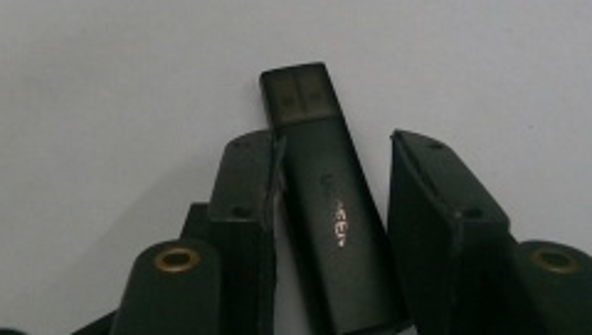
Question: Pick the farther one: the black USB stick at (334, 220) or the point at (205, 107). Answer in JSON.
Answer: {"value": "point at (205, 107)"}

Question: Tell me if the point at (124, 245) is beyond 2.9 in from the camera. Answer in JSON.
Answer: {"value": true}

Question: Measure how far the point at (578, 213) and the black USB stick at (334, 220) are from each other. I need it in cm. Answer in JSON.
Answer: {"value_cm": 6.2}

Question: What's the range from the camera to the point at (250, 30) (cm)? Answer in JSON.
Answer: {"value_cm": 13.7}

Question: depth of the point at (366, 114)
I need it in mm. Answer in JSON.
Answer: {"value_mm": 127}

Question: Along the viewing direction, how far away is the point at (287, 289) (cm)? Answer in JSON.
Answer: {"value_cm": 10.7}

